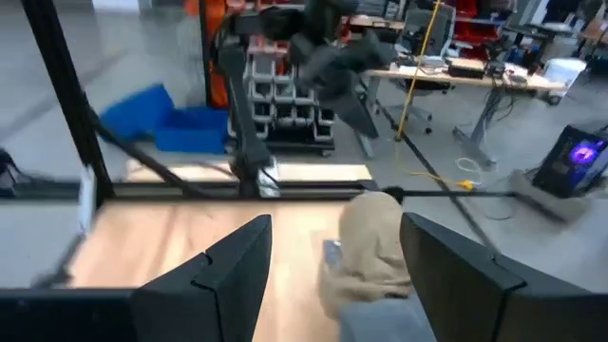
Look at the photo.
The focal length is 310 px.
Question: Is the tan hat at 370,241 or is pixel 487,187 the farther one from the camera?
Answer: Measured from the camera, the farther of the tan hat at 370,241 and pixel 487,187 is pixel 487,187.

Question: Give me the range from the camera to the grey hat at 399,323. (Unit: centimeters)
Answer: The grey hat at 399,323 has a depth from the camera of 34.2 cm.

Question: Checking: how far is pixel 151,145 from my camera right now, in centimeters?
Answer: From the lens, pixel 151,145 is about 255.2 cm away.

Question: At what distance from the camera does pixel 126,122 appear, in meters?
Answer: The estimated depth of pixel 126,122 from the camera is 2.357 m.

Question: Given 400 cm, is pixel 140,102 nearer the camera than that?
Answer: Yes

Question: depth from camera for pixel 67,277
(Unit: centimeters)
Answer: In camera coordinates, pixel 67,277 has a depth of 60.4 cm.

